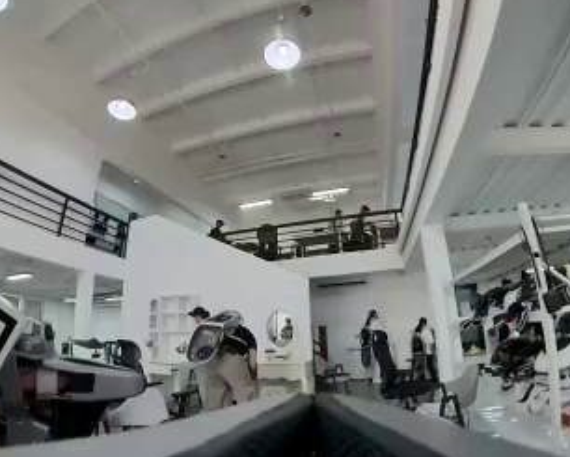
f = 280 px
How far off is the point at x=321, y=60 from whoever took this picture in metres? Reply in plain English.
The distance between the camera and the point at x=321, y=60 comes out to 5.53 m.
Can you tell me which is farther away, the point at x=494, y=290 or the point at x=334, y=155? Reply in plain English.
In this photo, of the point at x=494, y=290 and the point at x=334, y=155, the more distant one is the point at x=334, y=155.
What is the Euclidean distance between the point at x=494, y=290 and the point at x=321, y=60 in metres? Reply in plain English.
A string stretched from the point at x=494, y=290 to the point at x=321, y=60 would measure 5.52 m.
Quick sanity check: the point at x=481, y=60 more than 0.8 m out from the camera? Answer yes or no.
yes
